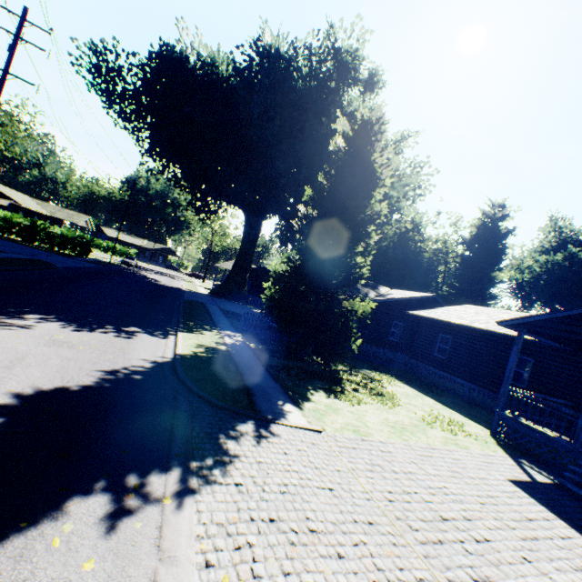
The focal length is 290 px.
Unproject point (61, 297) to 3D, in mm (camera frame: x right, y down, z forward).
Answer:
(-10196, 303, 12922)

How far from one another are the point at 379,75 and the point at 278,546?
47974 mm

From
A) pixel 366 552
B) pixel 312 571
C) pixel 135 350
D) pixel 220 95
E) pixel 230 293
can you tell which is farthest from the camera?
pixel 230 293

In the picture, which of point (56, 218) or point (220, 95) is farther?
point (56, 218)

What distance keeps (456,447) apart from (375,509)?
582 centimetres

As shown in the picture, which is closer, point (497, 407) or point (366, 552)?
point (366, 552)

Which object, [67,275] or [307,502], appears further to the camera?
[67,275]

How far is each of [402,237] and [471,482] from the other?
43.7m

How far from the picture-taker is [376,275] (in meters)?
45.2

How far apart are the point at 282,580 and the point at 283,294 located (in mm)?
12123

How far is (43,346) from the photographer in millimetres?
7352

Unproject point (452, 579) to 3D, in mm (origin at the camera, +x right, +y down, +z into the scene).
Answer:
(2173, 3887, 3918)

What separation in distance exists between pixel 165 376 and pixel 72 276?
55.1ft

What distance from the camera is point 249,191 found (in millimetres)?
38438

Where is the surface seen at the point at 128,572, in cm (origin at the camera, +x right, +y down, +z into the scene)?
(-156, 271, 280)

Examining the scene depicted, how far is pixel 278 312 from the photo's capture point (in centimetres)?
1456

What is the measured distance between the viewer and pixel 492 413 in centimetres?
1645

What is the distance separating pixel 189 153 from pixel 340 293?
24.8 metres

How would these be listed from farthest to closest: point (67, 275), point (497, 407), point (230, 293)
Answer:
point (230, 293)
point (67, 275)
point (497, 407)

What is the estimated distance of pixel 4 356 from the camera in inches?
246

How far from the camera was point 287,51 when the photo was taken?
3634cm

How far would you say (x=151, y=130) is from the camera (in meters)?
31.3

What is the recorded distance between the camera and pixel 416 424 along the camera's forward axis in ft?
33.7
